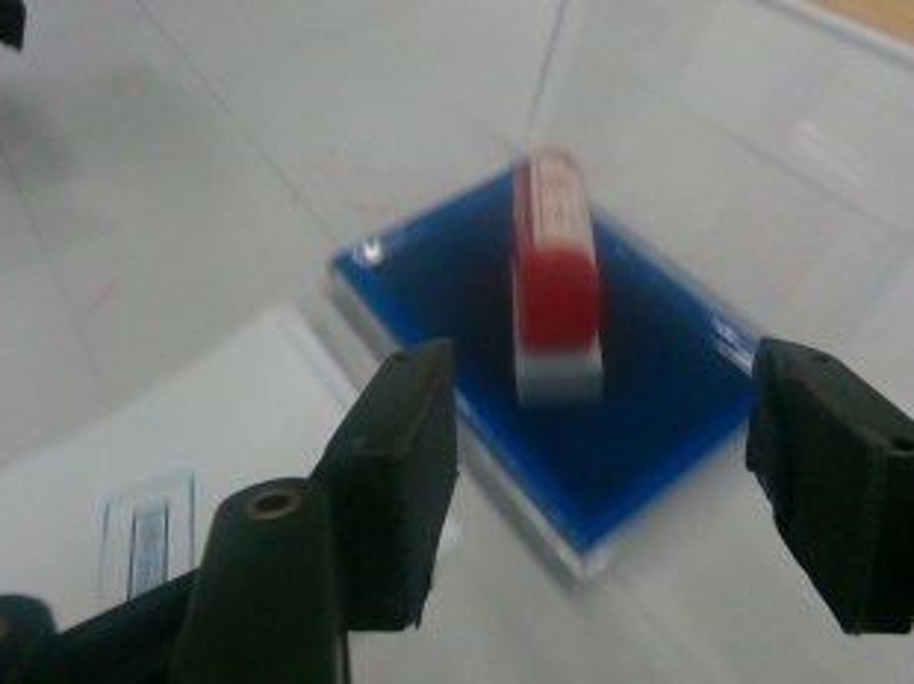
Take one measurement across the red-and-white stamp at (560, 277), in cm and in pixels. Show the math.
Actual size ≈ 2.2 cm
Opposite edges: (514, 277), (599, 277)
Apparent size = 599 - 514 = 85 px
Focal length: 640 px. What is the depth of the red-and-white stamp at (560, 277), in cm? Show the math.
Distance from the camera = focal length × actual size / apparent size = 640 × 2.2 / 85 = 16.6 cm
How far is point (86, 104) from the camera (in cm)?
30.9
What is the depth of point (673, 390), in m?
0.183
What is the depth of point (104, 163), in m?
0.281
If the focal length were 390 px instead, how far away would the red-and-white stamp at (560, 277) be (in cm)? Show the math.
Distance from the camera = focal length × actual size / apparent size = 390 × 2.2 / 85 = 10.1 cm
